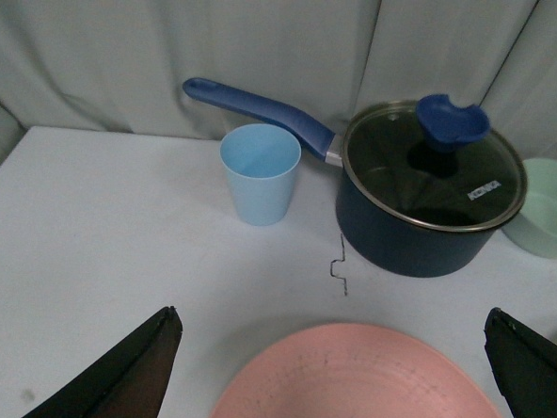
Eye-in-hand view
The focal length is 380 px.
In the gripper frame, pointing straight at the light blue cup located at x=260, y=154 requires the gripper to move down.
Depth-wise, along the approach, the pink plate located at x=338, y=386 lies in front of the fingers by 12 centimetres.
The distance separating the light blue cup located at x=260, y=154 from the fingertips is 31 centimetres.
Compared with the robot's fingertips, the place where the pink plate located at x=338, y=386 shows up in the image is lower.
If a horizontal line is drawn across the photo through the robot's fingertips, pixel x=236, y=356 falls below it.
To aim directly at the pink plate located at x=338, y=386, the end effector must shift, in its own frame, down.
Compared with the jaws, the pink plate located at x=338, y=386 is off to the right.
